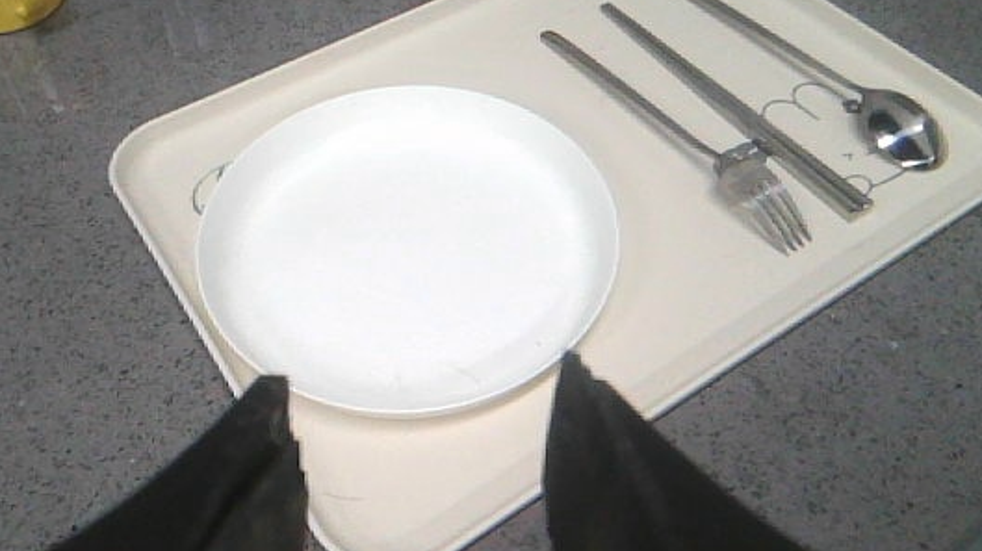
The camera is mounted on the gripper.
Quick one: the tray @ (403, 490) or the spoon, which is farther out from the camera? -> The spoon
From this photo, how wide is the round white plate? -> 181 millimetres
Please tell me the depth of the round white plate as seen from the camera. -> 409 millimetres
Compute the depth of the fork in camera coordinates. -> 411 millimetres
